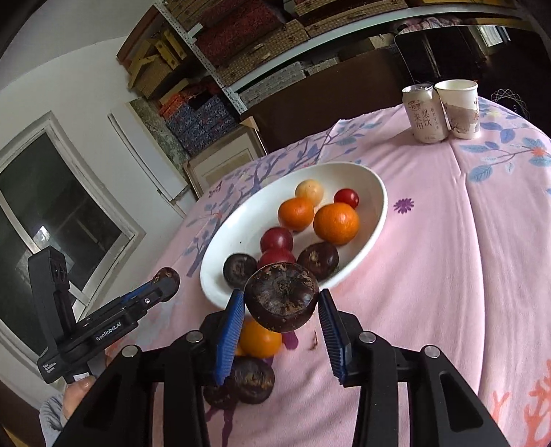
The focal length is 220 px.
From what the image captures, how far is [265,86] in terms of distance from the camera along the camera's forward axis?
106.8 cm

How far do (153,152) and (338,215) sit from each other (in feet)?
5.078

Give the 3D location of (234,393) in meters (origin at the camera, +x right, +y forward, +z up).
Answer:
(-0.033, 0.137, -0.133)

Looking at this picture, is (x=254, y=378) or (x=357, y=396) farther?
(x=254, y=378)

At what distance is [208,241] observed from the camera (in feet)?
1.423

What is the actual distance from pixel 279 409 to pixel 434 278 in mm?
166

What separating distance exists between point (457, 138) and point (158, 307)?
1.929 feet

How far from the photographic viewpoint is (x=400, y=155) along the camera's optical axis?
29.5 centimetres

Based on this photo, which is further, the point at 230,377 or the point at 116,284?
the point at 116,284

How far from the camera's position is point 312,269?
199 millimetres

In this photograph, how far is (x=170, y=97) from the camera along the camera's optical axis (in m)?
1.298

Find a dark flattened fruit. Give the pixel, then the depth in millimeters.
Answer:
[282, 296], 113 millimeters

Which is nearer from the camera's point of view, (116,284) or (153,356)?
(153,356)

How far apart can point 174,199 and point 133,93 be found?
0.937 metres

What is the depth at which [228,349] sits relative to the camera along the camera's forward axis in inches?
3.04

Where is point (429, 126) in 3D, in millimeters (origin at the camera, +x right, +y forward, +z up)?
(230, 256, 152)

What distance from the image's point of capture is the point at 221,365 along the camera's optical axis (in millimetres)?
65

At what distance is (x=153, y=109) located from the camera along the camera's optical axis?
135.3 centimetres
